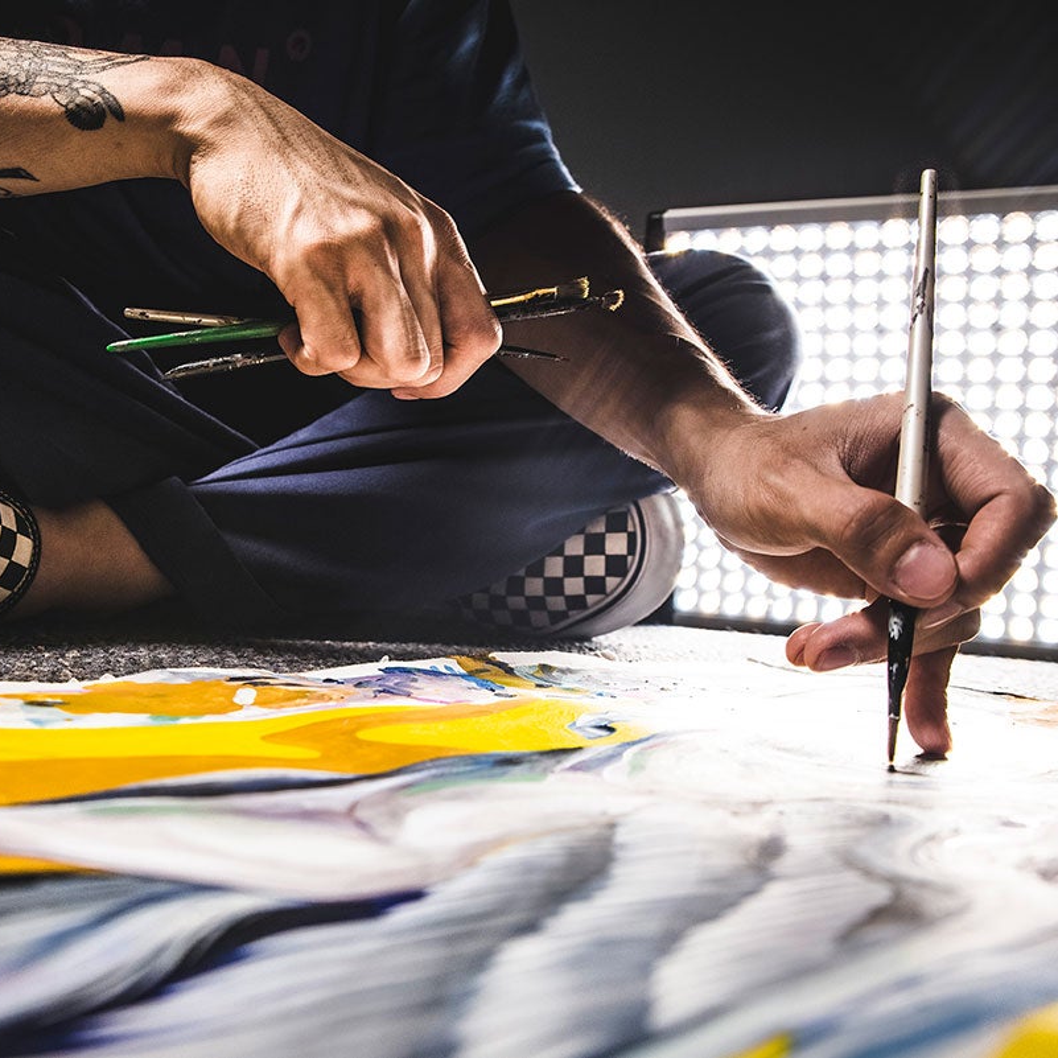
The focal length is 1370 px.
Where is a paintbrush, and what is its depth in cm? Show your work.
Pixel: (914, 440)
Endpoints: (890, 769), (933, 169)
Size in pixels = √((933 − 890)² + (769 − 169)²) = 602 px
Actual size ≈ 18.7 cm
Depth = focal length × actual size ÷ size in pixels = 1370 × 18.7 ÷ 602 = 42.6 cm
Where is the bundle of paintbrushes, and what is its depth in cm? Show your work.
Pixel: (268, 328)
Endpoints: (107, 348), (621, 300)
Size in pixels = √((621 − 107)² + (348 − 300)²) = 516 px
Actual size ≈ 18.0 cm
Depth = focal length × actual size ÷ size in pixels = 1370 × 18.0 ÷ 516 = 47.8 cm
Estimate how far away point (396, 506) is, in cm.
67.3
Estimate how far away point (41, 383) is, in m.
0.607
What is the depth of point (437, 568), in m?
0.695
